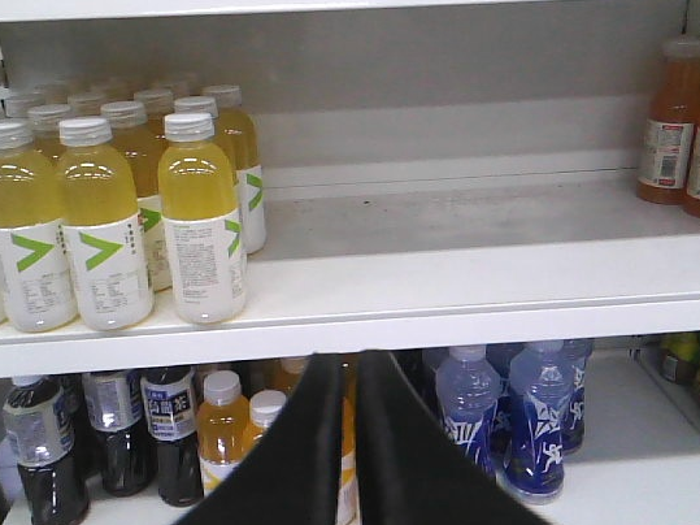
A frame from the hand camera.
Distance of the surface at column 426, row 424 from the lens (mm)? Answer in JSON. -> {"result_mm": 92}
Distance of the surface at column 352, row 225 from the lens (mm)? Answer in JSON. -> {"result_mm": 793}
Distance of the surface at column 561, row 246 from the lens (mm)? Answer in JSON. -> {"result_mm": 718}
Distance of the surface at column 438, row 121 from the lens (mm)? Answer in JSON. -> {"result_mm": 852}
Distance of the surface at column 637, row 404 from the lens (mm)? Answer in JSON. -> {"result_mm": 928}
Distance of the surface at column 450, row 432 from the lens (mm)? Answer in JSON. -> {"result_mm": 732}
